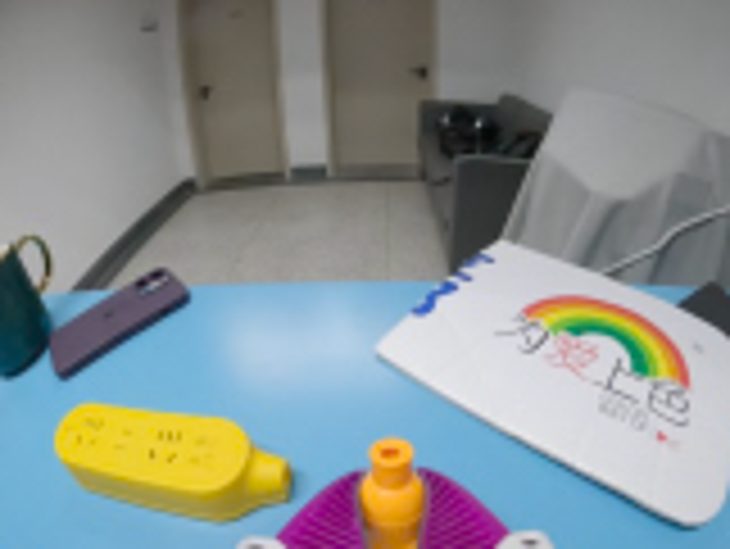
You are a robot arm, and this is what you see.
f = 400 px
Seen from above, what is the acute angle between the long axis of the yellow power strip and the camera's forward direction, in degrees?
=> Approx. 86°.
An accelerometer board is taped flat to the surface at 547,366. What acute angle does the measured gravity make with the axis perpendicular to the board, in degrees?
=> Approx. 5°.
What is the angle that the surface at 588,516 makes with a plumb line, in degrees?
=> Approx. 90°.
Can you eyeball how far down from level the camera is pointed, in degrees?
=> Approx. 32°.
